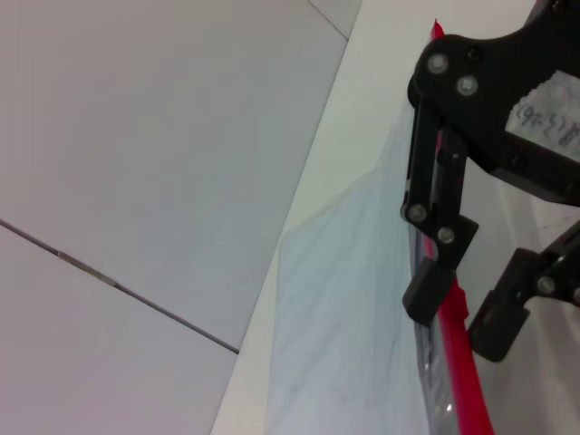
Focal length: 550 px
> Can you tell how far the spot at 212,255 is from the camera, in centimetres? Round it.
44
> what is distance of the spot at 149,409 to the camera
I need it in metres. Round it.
0.39
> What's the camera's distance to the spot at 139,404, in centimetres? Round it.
39
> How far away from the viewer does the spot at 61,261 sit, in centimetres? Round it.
36
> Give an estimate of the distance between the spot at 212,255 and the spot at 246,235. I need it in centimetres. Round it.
4
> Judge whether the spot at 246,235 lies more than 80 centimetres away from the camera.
no
